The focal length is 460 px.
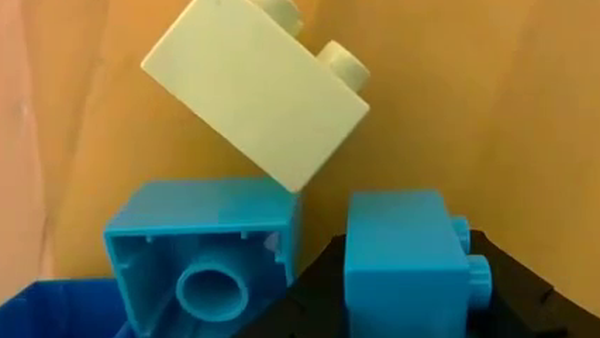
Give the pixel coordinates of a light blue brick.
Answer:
(399, 288)

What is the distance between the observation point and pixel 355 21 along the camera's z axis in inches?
3.82

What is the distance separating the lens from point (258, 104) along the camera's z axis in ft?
0.237

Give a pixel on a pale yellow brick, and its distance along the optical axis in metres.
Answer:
[258, 78], 0.070 metres

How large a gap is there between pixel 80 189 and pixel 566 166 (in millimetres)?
111

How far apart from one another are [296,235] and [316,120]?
0.085ft

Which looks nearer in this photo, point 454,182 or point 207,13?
point 207,13

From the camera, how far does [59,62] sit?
4.01 inches

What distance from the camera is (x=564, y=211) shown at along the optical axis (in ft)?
0.337

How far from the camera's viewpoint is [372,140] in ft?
0.334

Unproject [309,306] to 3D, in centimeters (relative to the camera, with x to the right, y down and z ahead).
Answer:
(0.2, 2.1, 7.0)

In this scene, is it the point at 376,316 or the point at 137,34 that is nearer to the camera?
the point at 376,316

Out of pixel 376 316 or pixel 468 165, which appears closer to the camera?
pixel 376 316

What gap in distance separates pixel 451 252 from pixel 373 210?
0.068ft

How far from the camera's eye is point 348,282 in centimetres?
6.8

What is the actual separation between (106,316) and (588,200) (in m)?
0.116

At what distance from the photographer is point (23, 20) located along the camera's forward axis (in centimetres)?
10.1

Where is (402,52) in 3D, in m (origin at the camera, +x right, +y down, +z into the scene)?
(0.022, -0.025, 0.098)

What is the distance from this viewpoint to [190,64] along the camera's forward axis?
7.1cm
